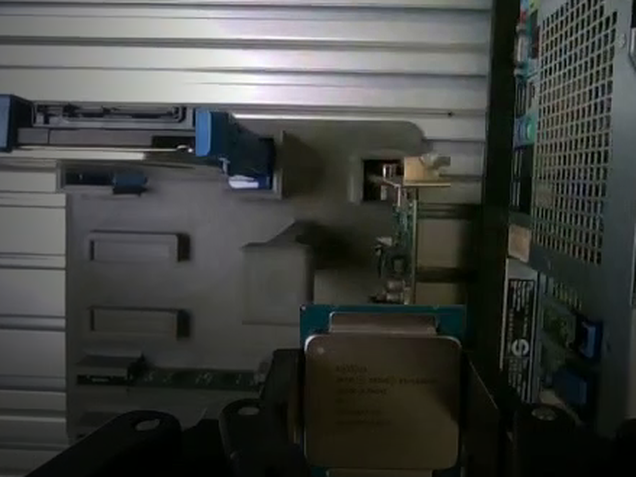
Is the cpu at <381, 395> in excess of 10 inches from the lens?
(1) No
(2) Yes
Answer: 1
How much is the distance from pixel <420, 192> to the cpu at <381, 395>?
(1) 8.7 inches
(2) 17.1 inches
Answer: 1
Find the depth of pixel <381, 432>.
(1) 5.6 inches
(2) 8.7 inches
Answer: 1
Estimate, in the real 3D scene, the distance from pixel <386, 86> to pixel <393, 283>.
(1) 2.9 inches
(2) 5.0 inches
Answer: 2
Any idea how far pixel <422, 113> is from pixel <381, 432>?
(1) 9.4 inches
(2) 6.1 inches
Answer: 1
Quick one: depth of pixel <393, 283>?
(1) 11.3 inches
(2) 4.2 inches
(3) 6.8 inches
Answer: 1
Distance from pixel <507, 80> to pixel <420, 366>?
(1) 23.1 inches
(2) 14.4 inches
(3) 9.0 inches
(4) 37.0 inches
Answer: 3
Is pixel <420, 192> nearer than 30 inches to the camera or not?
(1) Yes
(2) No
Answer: 1
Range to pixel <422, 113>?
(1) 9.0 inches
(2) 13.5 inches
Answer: 2
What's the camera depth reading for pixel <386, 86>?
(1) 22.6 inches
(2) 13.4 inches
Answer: 2
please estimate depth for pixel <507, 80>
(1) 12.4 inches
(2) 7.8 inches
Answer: 1
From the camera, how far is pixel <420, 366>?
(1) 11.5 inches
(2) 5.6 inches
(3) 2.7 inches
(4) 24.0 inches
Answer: 2
